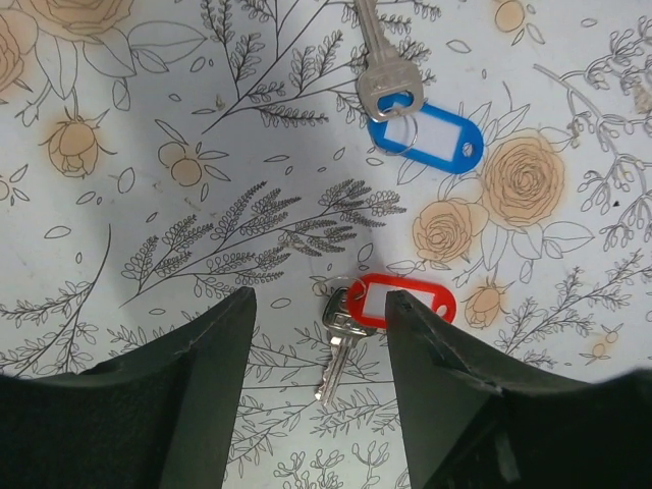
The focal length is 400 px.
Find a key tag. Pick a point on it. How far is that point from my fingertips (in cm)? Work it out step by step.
Where the fingertips would meet: pixel (318, 299), depth ≈ 14.9 cm
Key tag: pixel (433, 137), depth ≈ 15.5 cm
Forward = object depth - fingertip depth = 15.5 - 14.9 = 0.6 cm
Right of the fingertips ≈ 4.5 cm
Down from the fingertips ≈ -6.3 cm
Total distance = √(forward² + right² + down²) = √(0.6² + 4.5² + (-6.3)²) = 7.8 cm
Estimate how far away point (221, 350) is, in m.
0.106
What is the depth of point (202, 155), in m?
0.145
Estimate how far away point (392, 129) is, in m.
0.152
